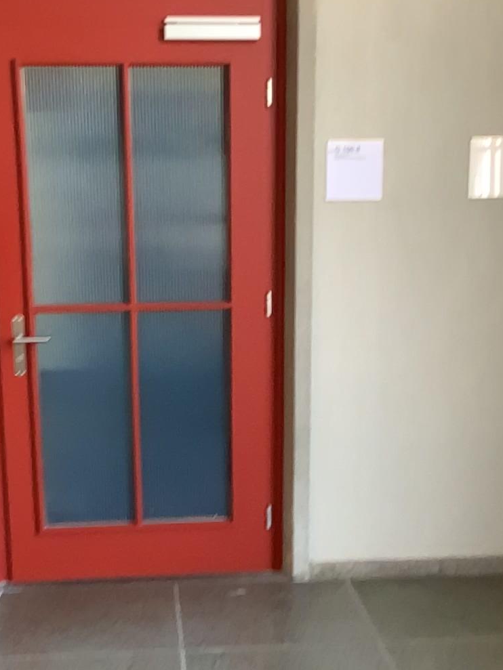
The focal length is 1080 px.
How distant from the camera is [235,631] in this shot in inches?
149

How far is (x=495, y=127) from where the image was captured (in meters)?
4.14

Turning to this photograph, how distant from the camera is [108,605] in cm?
403

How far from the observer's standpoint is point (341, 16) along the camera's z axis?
4.02 m

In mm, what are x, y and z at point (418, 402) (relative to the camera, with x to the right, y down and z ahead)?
(657, 267, 4261)

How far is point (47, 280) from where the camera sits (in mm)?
4110

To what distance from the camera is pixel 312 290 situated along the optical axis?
4125 mm

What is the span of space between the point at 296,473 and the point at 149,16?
1.79 meters

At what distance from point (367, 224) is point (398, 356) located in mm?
524

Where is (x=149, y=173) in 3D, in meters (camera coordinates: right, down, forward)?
(-0.38, -0.60, 4.10)

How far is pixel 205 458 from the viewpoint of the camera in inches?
168

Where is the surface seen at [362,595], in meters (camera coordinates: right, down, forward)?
(0.43, 1.01, 4.14)

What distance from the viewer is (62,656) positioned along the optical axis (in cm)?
356

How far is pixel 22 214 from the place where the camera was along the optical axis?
4.05 metres
